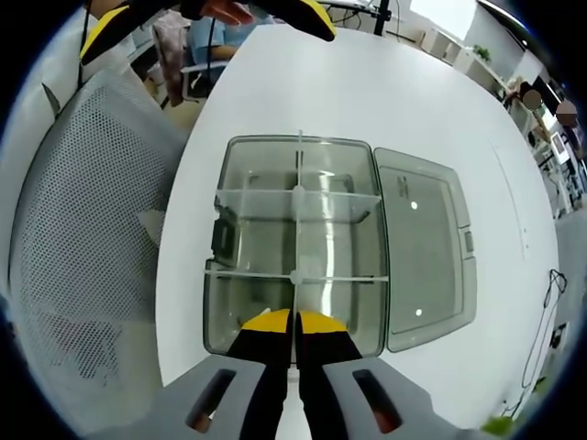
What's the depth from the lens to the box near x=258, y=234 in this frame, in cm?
Depth: 16.4 cm.
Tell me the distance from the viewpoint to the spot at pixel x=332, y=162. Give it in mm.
I'd estimate 164 mm.
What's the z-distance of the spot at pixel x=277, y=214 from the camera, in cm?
That's 15.7 cm.
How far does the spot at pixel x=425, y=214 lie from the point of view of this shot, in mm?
Close to 146 mm.
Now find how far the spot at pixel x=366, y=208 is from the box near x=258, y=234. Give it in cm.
Estimated: 9.1 cm.
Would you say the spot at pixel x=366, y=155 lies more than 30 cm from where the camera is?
No.
